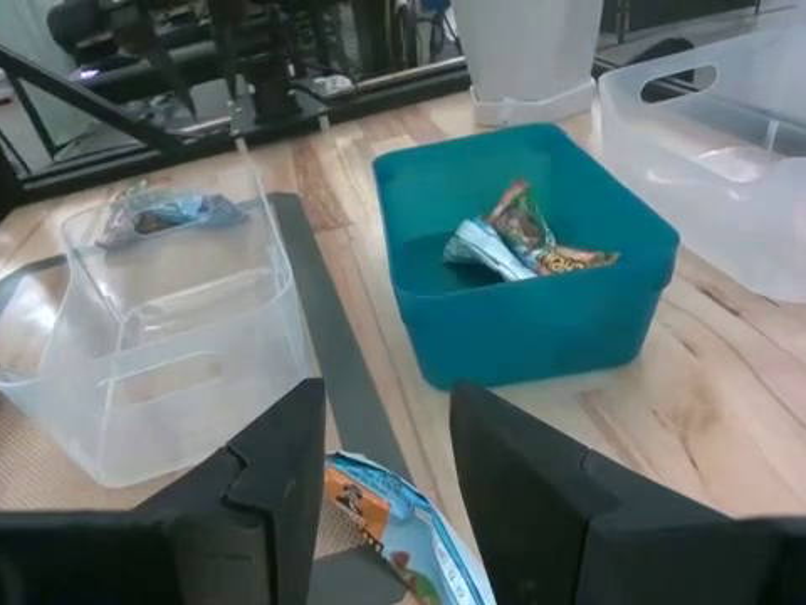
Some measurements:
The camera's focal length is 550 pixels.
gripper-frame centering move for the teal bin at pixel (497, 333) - right: 62mm and down: 45mm
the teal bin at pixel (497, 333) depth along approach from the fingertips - 135mm
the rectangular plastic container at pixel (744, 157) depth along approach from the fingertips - 312mm
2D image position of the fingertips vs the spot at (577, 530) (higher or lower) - higher
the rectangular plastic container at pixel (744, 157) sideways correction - right: 284mm
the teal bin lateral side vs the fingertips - right
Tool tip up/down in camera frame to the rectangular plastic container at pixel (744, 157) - up
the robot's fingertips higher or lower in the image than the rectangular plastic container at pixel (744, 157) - lower
